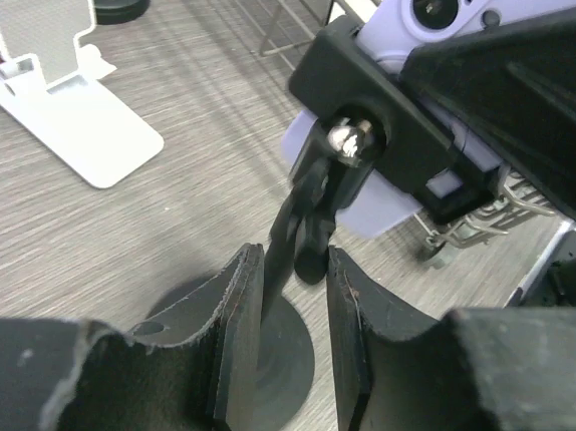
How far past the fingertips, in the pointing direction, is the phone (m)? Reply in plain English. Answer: Roughly 0.047 meters.
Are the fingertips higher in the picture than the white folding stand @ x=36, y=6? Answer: No.
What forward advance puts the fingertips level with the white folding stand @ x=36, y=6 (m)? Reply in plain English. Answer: Around 0.153 meters forward.
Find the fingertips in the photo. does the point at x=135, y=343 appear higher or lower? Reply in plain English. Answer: The point at x=135, y=343 is lower in the photo.
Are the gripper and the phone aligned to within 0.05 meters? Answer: no
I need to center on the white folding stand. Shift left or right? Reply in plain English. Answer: Left, as far as I can tell.
